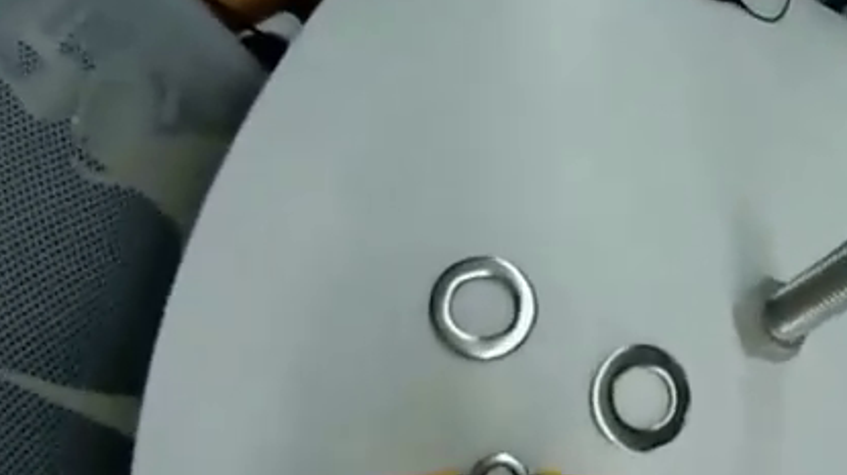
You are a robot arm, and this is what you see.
Operator: How far should the jaws open to grab the small washer located at (484, 268), in centimeters?
Robot: 3.5 cm
